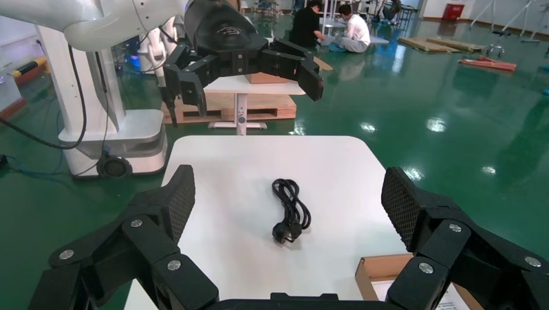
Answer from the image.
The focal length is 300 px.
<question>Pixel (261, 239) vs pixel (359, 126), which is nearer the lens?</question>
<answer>Pixel (261, 239), by the look of it.</answer>
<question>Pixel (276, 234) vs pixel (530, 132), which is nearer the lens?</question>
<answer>Pixel (276, 234), by the look of it.</answer>
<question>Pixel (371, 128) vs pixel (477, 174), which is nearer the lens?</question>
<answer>Pixel (477, 174), by the look of it.</answer>
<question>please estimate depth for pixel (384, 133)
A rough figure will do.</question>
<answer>Depth: 2.5 metres.</answer>
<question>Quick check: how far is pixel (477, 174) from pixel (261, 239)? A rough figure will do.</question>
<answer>About 2.1 metres apart.</answer>
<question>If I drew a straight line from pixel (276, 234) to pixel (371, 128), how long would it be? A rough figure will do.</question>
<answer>The distance is about 2.2 metres.</answer>
